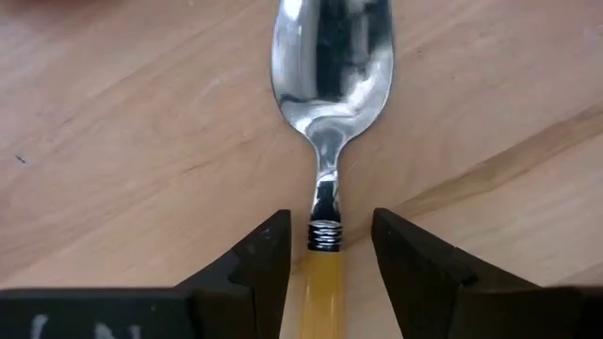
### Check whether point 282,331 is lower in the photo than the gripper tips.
yep

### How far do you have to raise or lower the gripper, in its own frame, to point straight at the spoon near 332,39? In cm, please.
up: 6.3

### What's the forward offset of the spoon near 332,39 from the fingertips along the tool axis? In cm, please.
2.1

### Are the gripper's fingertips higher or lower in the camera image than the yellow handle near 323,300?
higher

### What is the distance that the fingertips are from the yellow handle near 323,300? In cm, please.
2.7

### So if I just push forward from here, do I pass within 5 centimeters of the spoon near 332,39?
nope

